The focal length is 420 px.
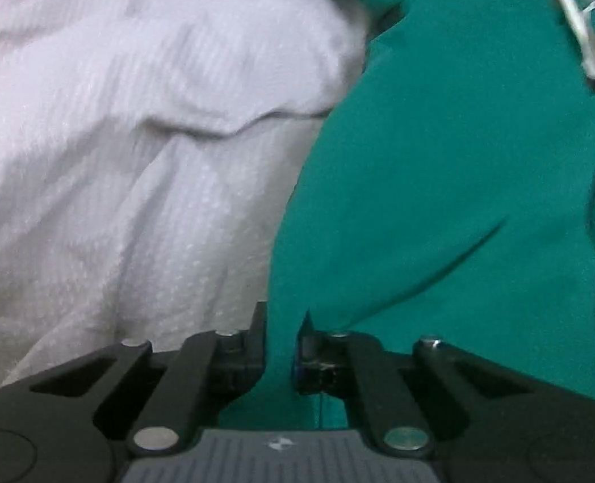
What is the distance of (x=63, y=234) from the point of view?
0.646 ft

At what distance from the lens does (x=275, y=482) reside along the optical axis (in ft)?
0.176

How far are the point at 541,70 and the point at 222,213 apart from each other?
0.340 meters

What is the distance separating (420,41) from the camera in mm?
297

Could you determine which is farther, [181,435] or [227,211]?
[227,211]

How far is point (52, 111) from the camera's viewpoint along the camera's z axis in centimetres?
20.4

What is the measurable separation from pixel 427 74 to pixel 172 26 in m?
0.188

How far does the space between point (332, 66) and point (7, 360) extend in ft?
0.994

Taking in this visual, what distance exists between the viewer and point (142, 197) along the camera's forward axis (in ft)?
0.703

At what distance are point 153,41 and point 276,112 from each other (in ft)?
0.321

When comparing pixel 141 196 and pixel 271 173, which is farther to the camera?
pixel 271 173

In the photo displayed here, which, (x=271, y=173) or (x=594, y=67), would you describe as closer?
(x=271, y=173)

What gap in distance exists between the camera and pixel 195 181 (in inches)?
9.20

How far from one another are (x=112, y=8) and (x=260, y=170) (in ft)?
0.560

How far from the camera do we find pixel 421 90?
27.9 cm

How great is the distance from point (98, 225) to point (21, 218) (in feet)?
0.140

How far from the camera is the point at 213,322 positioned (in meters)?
0.208

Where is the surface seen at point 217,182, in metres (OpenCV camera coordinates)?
(-0.046, -0.034, 0.240)

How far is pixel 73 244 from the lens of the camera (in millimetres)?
198

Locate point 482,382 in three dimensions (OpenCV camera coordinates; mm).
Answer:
(41, 31, 83)

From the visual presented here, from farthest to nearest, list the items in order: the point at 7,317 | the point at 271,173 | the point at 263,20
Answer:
the point at 263,20 → the point at 271,173 → the point at 7,317

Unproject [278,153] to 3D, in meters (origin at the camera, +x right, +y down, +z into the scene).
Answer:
(-0.012, -0.056, 0.267)

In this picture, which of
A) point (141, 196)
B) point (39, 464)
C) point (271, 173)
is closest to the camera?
point (39, 464)
